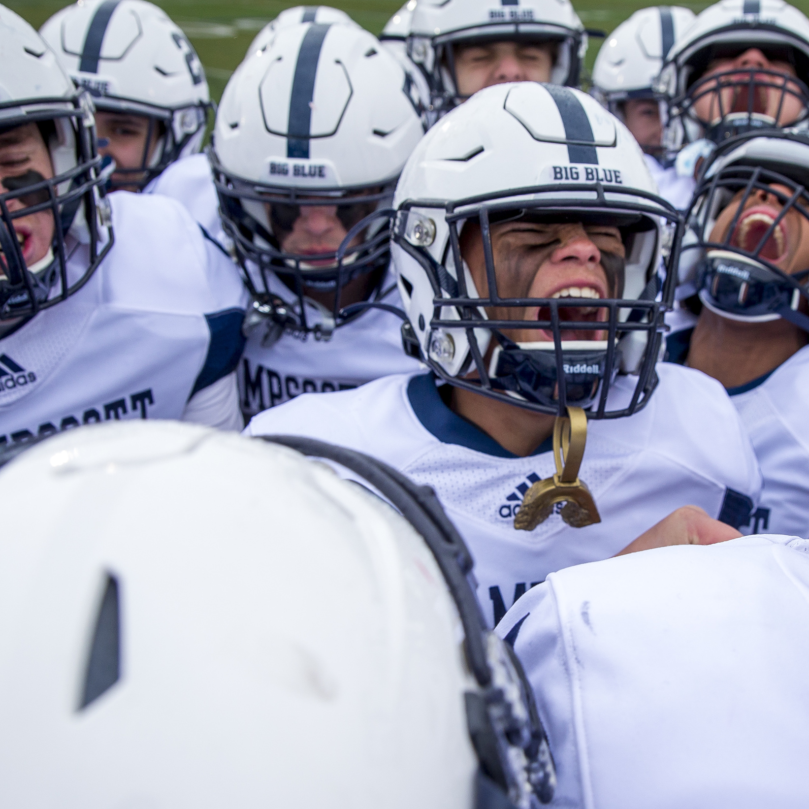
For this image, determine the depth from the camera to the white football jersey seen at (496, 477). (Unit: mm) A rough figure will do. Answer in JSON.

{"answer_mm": 928}

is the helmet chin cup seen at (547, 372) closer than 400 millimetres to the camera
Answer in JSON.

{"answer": false}

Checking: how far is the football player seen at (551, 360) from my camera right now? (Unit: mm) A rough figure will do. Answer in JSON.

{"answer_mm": 866}

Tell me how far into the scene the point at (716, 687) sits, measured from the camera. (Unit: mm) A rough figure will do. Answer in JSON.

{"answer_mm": 606}

